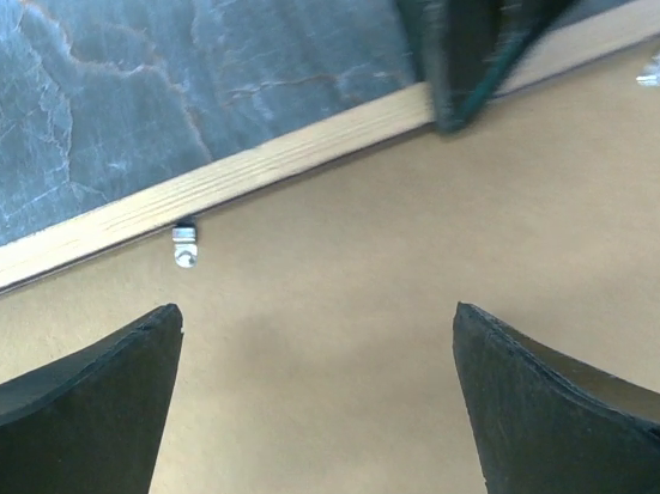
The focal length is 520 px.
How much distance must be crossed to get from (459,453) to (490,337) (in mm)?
95

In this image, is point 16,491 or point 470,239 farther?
point 470,239

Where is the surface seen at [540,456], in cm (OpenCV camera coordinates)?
(3.7, 3.7, 9.0)

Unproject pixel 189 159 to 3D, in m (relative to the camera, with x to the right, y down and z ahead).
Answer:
(-0.057, -0.036, 0.210)

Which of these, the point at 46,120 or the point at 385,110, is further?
the point at 46,120

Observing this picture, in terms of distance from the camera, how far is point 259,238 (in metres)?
0.199

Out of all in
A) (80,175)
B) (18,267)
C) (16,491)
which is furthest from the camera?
(80,175)

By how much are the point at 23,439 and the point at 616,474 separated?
8.0cm

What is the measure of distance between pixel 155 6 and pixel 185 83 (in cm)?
3.5

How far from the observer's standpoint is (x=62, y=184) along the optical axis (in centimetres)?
21.1

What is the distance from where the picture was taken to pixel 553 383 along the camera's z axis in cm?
8.8

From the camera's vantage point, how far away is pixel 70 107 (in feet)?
0.696

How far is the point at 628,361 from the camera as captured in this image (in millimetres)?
193

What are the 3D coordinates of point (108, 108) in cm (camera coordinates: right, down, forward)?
(-9.2, -5.7, 21.2)

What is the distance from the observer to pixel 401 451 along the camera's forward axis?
7.57 inches

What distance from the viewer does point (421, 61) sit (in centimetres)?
17.9

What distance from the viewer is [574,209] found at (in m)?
0.197

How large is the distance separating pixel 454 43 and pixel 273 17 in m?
0.089

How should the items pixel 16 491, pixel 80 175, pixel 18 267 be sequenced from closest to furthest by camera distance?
pixel 16 491, pixel 18 267, pixel 80 175

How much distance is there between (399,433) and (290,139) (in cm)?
11.7

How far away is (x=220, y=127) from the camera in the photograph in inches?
8.30

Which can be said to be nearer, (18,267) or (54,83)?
(18,267)

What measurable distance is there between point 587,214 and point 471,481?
0.358 ft
